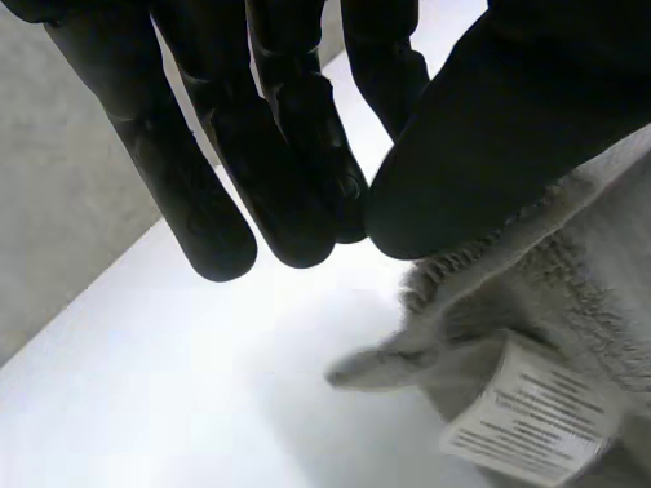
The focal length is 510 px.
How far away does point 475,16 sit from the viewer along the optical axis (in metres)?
0.539

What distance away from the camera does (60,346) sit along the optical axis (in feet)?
1.836

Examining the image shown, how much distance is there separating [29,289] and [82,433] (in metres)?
0.285

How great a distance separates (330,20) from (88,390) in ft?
1.804

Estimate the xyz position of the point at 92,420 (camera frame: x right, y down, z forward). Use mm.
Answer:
(-187, 142, 409)

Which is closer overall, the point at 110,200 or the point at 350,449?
the point at 350,449

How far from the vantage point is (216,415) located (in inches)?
12.60

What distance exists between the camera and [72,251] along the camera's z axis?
633 millimetres

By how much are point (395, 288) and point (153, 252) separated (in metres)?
0.375

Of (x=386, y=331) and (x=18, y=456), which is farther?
(x=18, y=456)

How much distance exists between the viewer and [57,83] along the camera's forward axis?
0.583 meters

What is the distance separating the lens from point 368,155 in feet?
1.481

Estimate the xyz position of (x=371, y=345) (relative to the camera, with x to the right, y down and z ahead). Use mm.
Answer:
(26, 57, 282)

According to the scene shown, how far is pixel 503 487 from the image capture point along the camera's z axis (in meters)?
0.188

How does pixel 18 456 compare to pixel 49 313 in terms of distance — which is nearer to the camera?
pixel 18 456

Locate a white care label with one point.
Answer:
(531, 415)

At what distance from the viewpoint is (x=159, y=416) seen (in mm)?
357

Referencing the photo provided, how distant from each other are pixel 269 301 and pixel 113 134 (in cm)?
36.5
